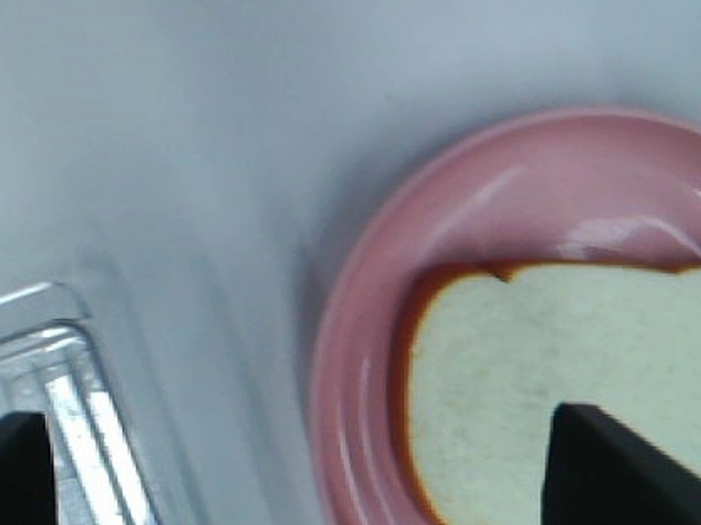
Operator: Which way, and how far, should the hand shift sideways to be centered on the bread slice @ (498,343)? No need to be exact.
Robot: Right: 71 mm.
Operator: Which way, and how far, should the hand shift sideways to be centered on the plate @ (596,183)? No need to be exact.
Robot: Right: 111 mm.
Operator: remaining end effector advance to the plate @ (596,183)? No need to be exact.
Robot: Approx. 187 mm.
